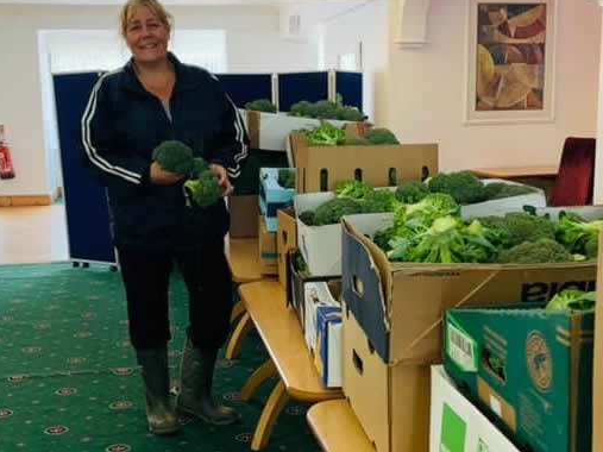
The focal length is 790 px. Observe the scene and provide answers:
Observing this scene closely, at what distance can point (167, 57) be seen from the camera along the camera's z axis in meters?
2.61

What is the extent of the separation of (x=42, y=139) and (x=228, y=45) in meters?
2.49

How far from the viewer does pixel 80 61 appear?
977 centimetres

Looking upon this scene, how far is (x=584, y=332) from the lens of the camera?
3.11ft

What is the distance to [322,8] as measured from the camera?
7.60 metres

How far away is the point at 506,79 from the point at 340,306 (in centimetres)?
450

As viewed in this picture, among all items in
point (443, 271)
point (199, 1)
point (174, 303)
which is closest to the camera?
point (443, 271)

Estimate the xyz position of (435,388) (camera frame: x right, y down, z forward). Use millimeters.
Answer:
(211, 255, 1244)

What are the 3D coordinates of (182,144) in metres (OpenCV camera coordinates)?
(-0.37, -0.25, 2.44)

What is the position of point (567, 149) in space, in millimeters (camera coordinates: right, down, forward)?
(1737, -500, 5165)

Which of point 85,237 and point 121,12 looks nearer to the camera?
point 121,12

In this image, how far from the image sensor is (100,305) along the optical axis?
186 inches

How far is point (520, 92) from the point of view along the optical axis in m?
5.93

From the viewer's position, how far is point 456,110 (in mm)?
5860

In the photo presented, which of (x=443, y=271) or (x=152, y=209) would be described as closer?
(x=443, y=271)

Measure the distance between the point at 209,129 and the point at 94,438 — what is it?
3.95 ft

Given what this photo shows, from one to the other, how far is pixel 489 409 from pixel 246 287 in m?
1.62

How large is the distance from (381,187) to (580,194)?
265 centimetres

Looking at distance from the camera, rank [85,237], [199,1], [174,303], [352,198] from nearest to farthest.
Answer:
[352,198] < [174,303] < [85,237] < [199,1]

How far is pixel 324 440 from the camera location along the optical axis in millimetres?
1534

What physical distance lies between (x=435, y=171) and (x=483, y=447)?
1.76m

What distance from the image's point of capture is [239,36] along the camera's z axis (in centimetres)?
971

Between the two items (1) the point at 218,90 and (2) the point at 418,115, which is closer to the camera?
(1) the point at 218,90
